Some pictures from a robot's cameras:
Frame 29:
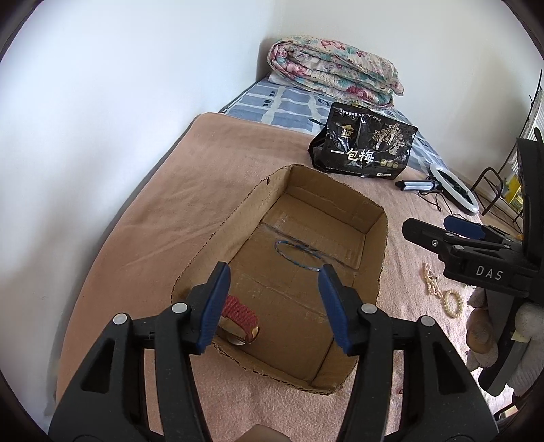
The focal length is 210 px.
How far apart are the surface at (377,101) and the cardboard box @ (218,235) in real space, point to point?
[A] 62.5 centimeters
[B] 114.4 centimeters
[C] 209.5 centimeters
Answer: [B]
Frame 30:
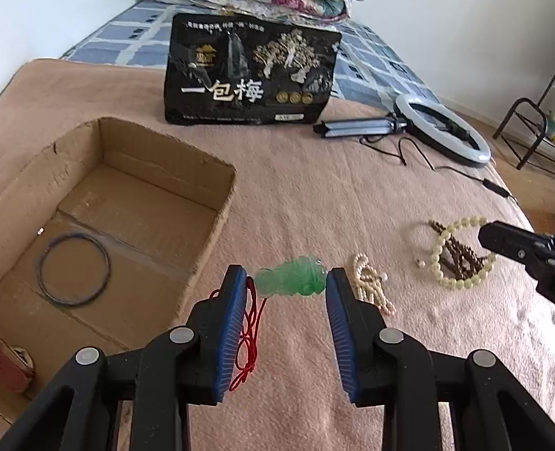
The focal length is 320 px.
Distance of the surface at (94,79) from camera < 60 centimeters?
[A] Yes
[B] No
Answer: [A]
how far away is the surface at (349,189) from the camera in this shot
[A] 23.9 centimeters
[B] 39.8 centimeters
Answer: [B]
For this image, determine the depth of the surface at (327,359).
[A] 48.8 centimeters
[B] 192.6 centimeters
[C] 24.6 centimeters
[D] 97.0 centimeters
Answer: [C]
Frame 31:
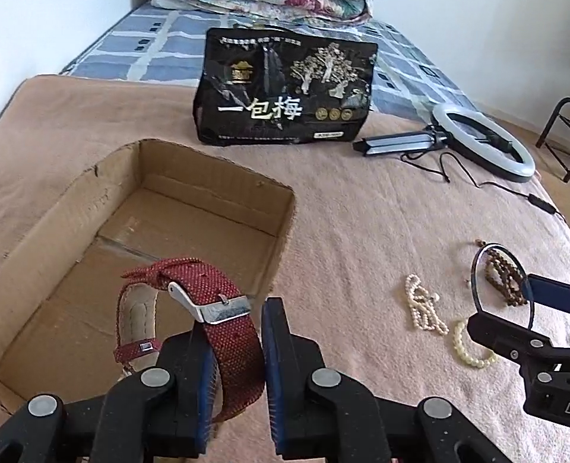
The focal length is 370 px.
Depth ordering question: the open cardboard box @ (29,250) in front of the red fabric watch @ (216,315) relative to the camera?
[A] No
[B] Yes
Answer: [A]
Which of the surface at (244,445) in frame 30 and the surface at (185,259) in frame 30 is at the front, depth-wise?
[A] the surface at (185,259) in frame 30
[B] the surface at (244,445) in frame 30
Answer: [B]
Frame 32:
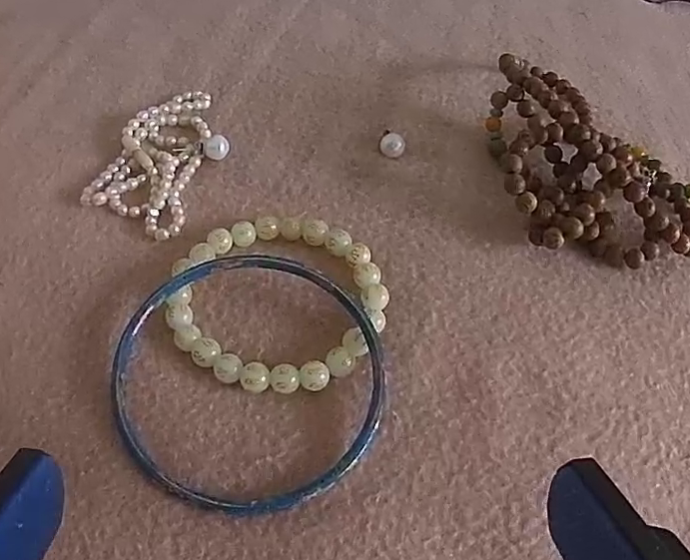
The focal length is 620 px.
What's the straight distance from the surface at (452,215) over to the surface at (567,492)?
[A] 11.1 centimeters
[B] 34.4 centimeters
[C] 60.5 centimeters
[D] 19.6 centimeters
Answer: [A]
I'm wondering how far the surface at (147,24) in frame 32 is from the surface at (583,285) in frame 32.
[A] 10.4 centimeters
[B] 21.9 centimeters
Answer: [B]
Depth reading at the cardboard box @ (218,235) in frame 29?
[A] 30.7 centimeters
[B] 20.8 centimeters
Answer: [B]
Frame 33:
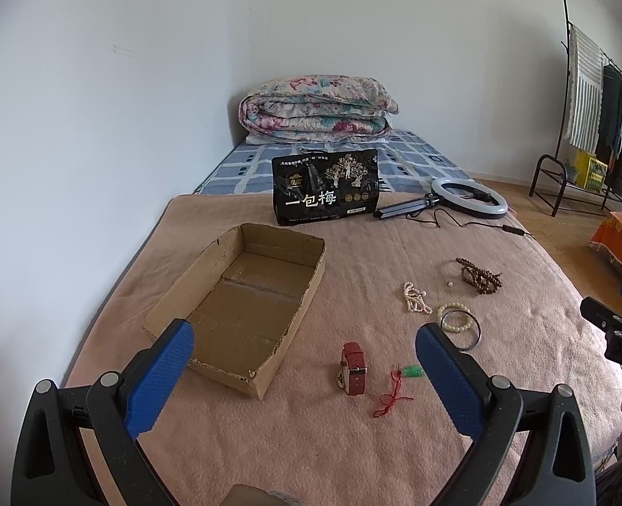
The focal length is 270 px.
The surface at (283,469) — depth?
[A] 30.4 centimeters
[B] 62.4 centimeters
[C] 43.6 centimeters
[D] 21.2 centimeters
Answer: [D]
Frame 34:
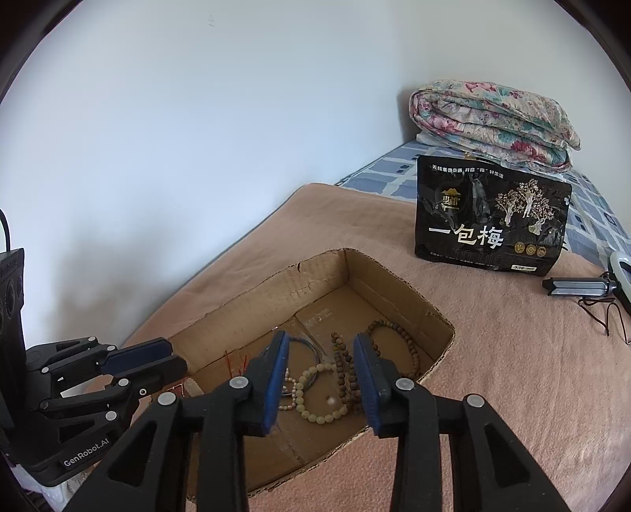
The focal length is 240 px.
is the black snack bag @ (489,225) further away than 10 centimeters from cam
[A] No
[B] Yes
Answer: [B]
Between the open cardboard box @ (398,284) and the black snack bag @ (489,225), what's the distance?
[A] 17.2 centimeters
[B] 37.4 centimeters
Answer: [A]
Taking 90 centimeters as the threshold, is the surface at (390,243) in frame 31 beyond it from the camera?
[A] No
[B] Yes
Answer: [A]
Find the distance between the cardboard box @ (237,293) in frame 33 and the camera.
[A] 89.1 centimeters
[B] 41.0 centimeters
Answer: [B]
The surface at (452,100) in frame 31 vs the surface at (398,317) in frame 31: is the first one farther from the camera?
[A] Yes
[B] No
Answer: [A]
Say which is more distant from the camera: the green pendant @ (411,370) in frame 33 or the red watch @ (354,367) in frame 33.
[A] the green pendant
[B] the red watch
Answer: [A]
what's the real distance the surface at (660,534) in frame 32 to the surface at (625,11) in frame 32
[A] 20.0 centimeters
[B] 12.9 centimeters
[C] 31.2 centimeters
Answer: [C]
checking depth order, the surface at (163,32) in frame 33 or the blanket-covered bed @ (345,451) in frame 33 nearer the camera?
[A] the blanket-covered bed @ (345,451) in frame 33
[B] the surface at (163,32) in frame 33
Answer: [A]
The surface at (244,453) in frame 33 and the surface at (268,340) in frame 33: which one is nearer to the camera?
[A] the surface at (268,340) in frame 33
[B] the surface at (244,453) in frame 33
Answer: [B]
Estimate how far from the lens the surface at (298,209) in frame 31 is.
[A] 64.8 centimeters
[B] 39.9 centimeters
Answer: [B]
